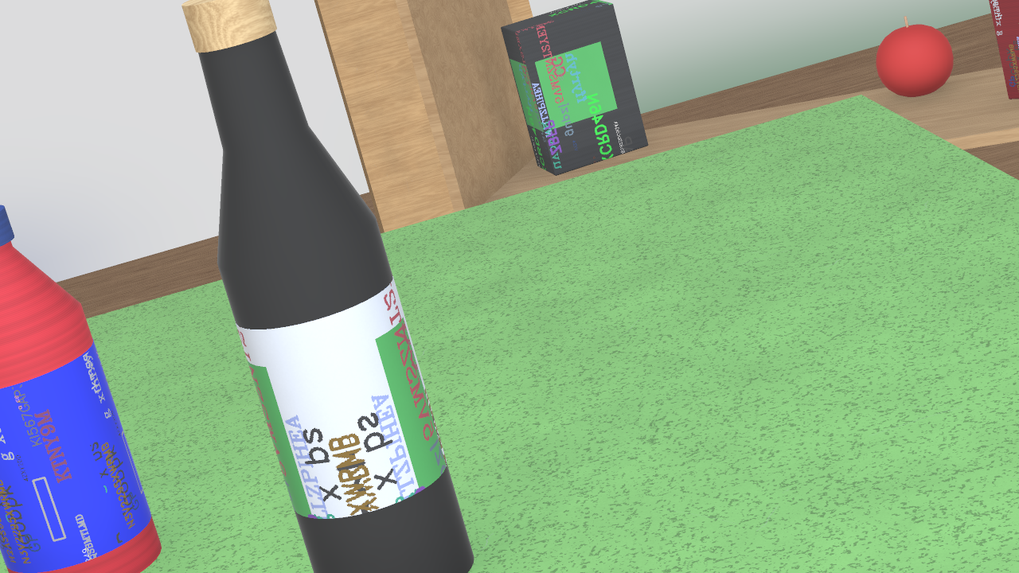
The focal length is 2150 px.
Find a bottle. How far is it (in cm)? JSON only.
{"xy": [321, 320], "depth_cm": 76.3}
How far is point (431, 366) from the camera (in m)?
1.067
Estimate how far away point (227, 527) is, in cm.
92.5
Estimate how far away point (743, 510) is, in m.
0.798
